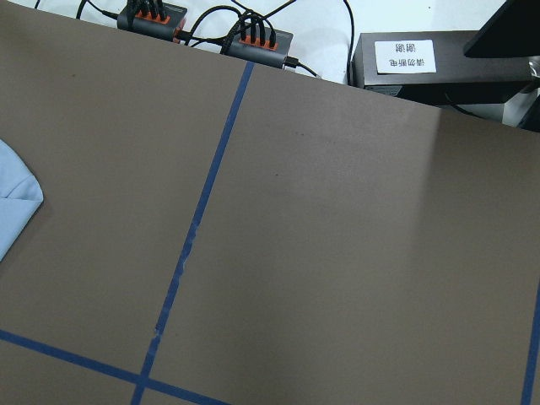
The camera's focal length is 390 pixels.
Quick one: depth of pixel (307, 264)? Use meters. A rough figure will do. Around 0.45 m
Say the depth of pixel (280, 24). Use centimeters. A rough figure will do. Around 63 cm
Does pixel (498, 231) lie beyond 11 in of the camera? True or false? True
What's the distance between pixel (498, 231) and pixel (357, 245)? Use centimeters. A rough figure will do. Around 16 cm
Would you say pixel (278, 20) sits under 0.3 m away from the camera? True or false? False
